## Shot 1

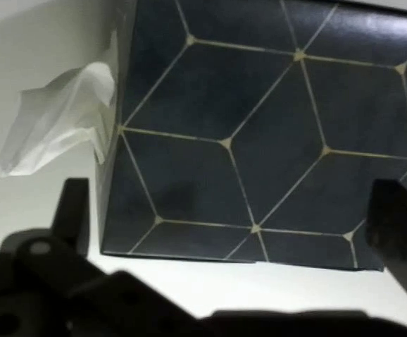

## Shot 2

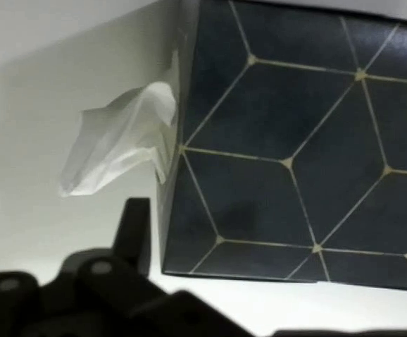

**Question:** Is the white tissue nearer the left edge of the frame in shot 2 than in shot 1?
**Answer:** No.

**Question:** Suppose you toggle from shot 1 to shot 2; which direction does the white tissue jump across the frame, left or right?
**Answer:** Right.

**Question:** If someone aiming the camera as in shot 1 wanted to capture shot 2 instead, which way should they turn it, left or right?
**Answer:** Left.

